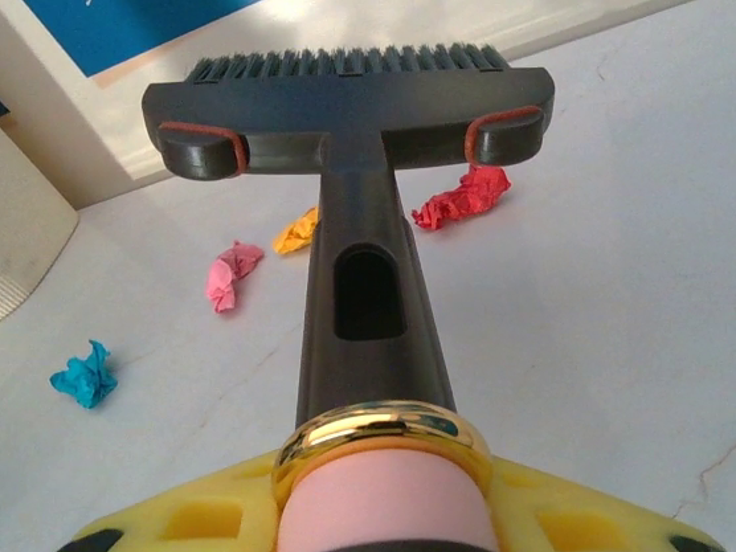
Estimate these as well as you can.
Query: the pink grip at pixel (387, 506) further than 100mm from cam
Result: No
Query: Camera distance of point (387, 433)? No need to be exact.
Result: I'd estimate 61mm.
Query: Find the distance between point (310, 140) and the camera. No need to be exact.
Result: The depth is 160mm.
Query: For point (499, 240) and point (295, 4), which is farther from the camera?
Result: The more distant is point (295, 4).
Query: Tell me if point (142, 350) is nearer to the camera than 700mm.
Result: Yes
